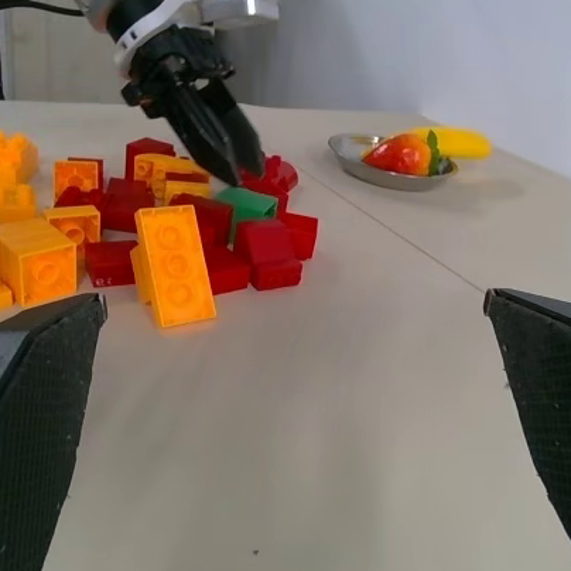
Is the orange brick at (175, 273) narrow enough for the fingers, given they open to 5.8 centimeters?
Yes.
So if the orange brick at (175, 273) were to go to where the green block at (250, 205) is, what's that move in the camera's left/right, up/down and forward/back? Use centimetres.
Right: 3.7 centimeters, up: 4.7 centimeters, forward: 8.8 centimeters.
